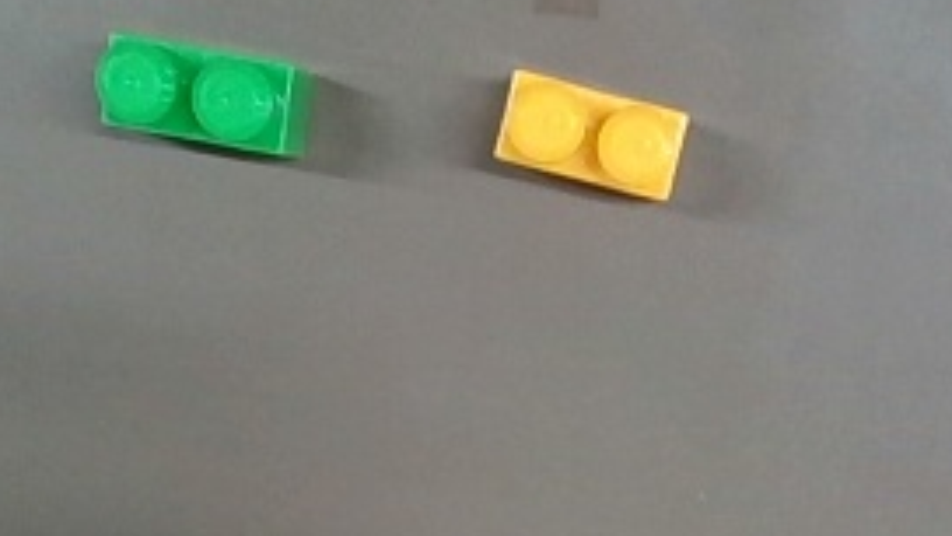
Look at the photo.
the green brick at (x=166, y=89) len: 2.7 inches.
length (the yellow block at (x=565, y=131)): 2.3 inches.
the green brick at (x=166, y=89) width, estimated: 1.2 inches.
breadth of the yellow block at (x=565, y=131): 1.2 inches.
